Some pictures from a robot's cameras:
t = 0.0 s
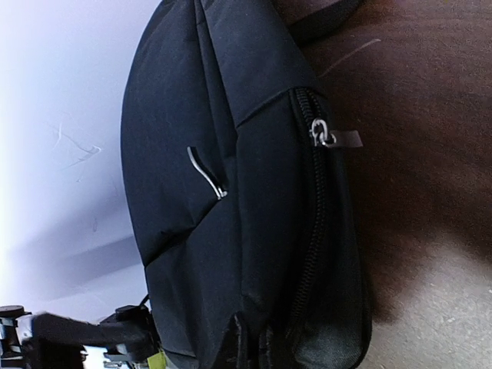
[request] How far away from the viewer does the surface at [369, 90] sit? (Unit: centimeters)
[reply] About 14.4 cm from the camera.
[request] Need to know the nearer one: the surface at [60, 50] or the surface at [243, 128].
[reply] The surface at [243, 128].
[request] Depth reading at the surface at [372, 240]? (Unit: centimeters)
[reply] Around 14.8 cm.
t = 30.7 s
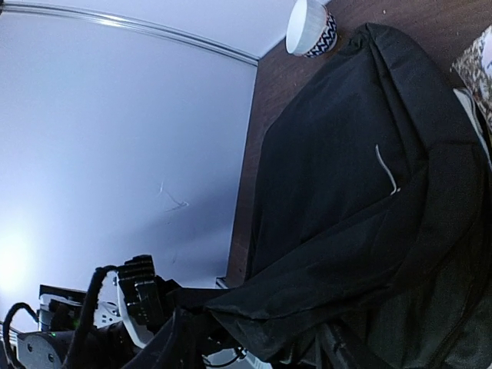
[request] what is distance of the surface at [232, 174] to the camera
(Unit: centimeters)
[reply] The depth is 79.5 cm.
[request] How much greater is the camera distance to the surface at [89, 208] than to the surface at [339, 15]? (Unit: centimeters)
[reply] The surface at [89, 208] is farther by 17.0 cm.
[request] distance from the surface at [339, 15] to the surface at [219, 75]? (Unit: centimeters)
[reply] About 44.8 cm, straight-line.
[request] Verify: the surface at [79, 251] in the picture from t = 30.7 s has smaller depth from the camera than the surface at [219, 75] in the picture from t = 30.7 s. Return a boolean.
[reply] true
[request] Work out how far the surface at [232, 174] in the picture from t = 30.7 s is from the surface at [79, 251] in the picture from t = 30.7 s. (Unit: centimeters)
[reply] Approximately 50.6 cm.
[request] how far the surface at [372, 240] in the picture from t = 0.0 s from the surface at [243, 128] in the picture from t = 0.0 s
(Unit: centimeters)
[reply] ~10.4 cm
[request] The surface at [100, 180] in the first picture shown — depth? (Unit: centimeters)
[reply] Roughly 47.4 cm.
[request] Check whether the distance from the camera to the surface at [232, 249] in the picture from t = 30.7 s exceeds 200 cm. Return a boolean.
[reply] false
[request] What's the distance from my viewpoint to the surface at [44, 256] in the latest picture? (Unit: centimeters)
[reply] I'd say 54.2 cm.
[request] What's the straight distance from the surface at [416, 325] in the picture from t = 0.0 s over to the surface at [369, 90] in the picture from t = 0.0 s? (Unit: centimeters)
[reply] I get 14.7 cm.
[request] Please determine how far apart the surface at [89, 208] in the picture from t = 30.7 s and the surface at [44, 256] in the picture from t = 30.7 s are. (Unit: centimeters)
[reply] About 19.9 cm, straight-line.
